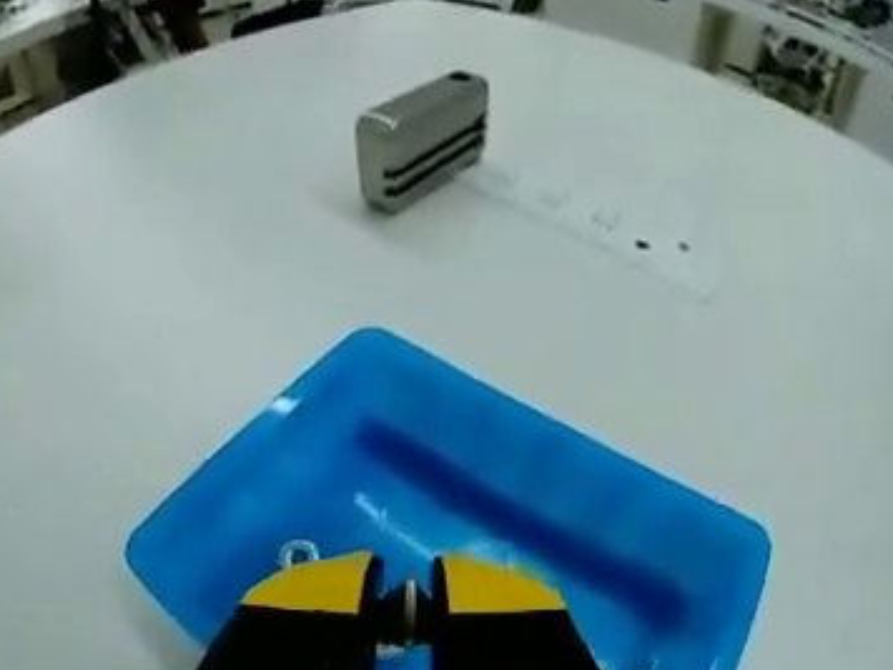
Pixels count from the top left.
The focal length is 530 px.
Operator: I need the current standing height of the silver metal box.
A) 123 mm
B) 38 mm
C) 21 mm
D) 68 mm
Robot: D)
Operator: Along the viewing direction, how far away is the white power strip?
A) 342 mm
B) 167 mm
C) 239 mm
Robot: A)
